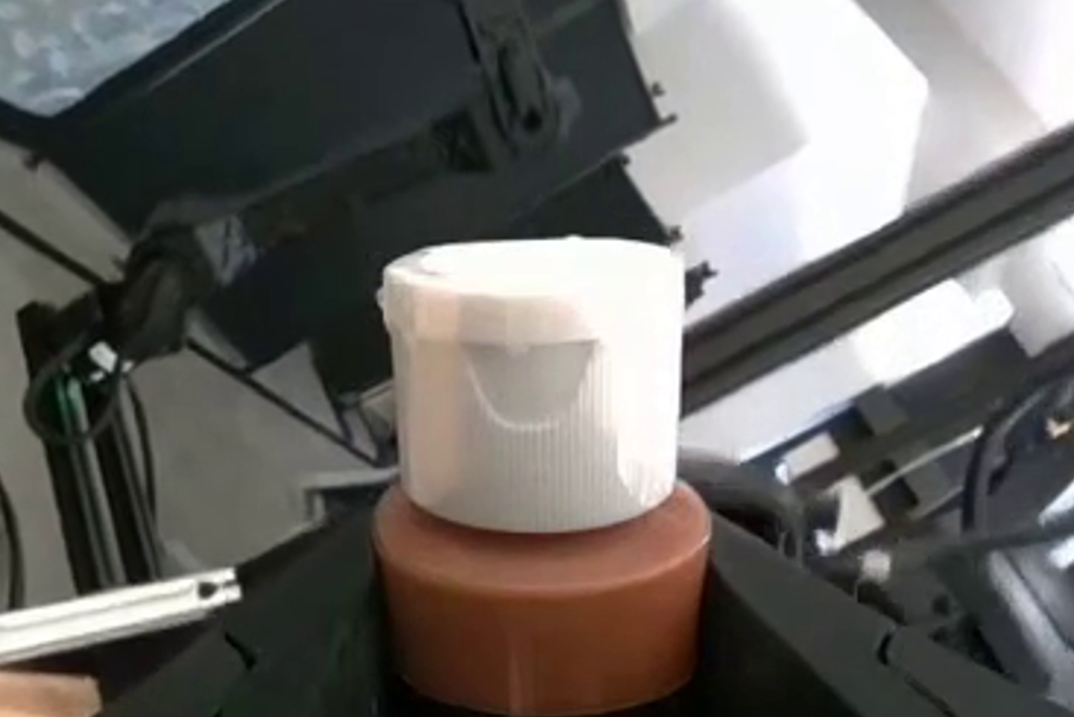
The width of the white cap is 0.026 meters.
